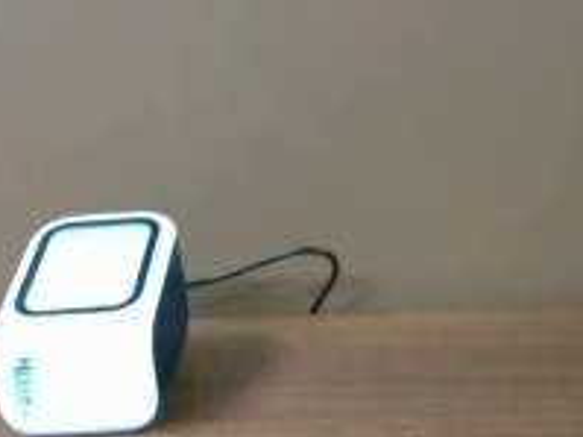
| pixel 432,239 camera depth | 0.623 m |
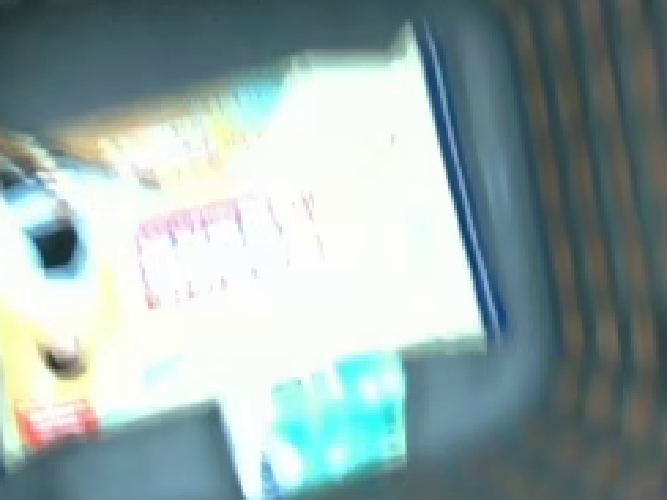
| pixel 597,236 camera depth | 0.384 m |
